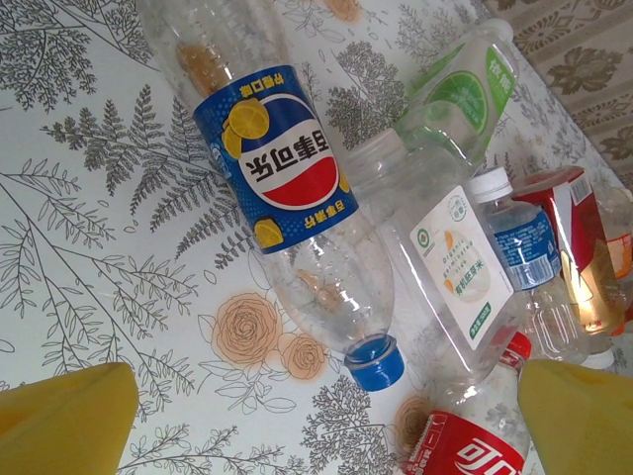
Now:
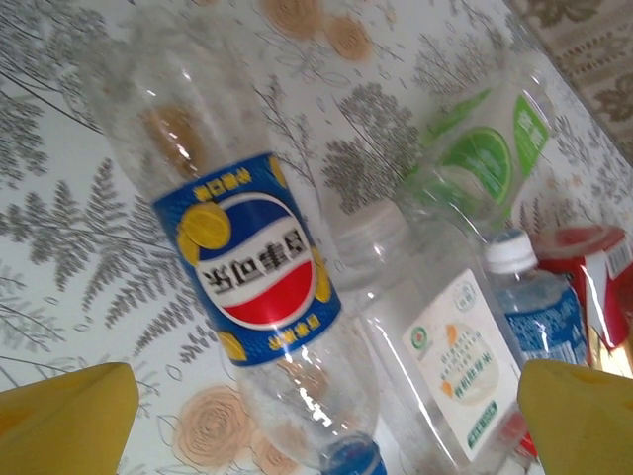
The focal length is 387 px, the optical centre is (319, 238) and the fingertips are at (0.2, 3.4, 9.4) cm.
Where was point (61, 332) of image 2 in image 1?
[113, 232]
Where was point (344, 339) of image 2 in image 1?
[363, 230]
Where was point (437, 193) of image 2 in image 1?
[427, 124]
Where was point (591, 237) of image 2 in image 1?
[556, 173]
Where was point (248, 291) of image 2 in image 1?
[286, 175]
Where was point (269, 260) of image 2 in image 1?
[302, 148]
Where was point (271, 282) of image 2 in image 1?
[304, 168]
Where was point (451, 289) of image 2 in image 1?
[446, 200]
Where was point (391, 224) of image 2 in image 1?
[392, 143]
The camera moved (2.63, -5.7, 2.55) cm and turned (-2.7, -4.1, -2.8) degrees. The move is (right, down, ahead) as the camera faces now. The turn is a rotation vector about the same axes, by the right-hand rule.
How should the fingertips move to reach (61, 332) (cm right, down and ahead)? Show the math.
In image 1: (113, 232)
Lens distortion: small
With the camera's turn undone = (113, 232) rotated by (2.7, 4.1, 2.8) degrees = (148, 205)
Shift in y = 205 − 332 = -127 px
Pixels from centre = 205 − 238 = -33 px
Depth = (focal length × move down − pixels from centre × move ahead) ÷ shift = (387 × (-5.7) − (-33) × 2.55) ÷ (-127) = (-2205.9 − (-84.15)) ÷ (-127) = -2121.75 ÷ (-127) = 16.7 cm
Right of the camera ≈ -11.3 cm
Down from the camera ≈ 4.2 cm
Offset = (right, down, depth) − fingertips = (-11.3, 4.2, 16.7) − (0.2, 3.4, 9.4) = (-11.5, 0.8, 7.3) cm
Is that point where the fingertips would close? no
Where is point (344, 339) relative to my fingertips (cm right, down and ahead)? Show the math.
In image 1: (363, 230)
Lens distortion: small
With the camera's turn undone = (363, 230) rotated by (2.7, 4.1, 2.8) degrees = (392, 214)
Shift in y = 214 − 339 = -125 px
Pixels from centre = 214 − 238 = -24 px
Depth = (focal length × move down − pixels from centre × move ahead) ÷ shift = (387 × (-5.7) − (-24) × 2.55) ÷ (-125) = (-2205.9 − (-61.2)) ÷ (-125) = -2144.7 ÷ (-125) = 17.2 cm
Right of the camera = (x − centre x) × depth ÷ focal length = (344 − 319) × 17.2 ÷ 387 = 1.1 cm
Down from the camera = (y − centre y) × depth ÷ focal length = (339 − 238) × 17.2 ÷ 387 = 4.5 cm
Offset = (right, down, depth) − fingertips = (1.1, 4.5, 17.2) − (0.2, 3.4, 9.4) = (0.9, 1.1, 7.8) cm
Is that point where the fingertips would close? no
